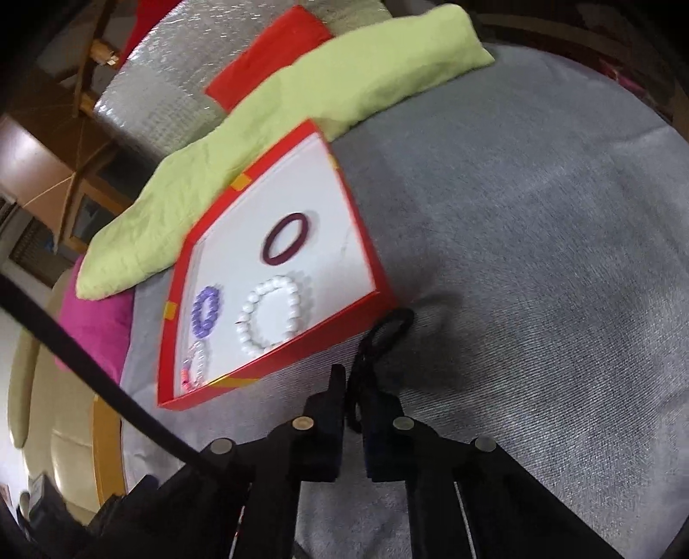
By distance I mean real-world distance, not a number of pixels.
est. distance point column 565, row 208 to point column 295, row 312: 7.4 inches
point column 215, row 118 to point column 203, row 278 dist: 30.1 inches
depth reading for point column 203, row 278: 11.7 inches
distance camera to point column 215, row 118: 26.1 inches
depth to point column 420, row 176: 7.1 inches
